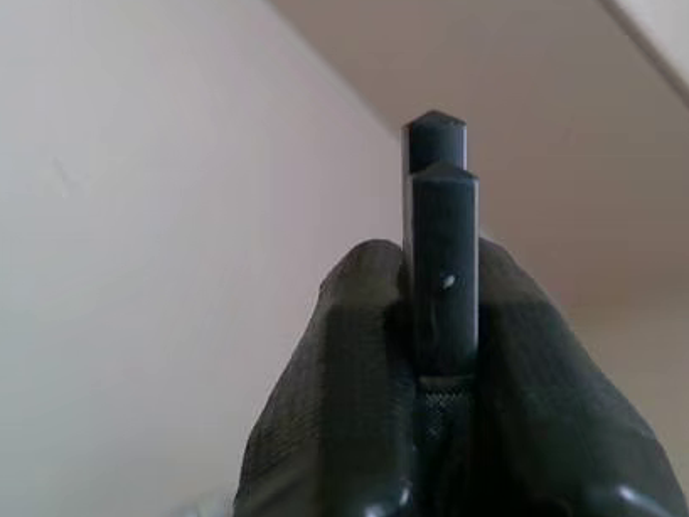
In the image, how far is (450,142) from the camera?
75mm

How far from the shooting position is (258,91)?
2.631 feet

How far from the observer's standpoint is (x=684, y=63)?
54.0 cm

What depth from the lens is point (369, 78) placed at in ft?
2.69

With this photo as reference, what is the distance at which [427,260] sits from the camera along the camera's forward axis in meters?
0.07

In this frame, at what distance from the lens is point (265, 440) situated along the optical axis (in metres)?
0.06

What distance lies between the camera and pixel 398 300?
7.4 cm

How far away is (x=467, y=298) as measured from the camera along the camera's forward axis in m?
0.07
